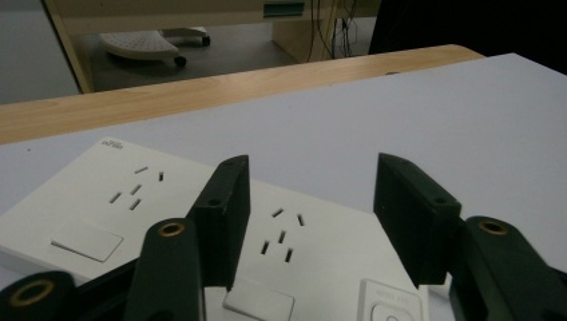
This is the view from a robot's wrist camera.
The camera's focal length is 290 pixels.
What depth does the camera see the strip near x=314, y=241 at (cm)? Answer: 15.3 centimetres.
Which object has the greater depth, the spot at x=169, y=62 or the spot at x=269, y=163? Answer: The spot at x=169, y=62.
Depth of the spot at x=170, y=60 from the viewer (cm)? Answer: 172.9 centimetres.
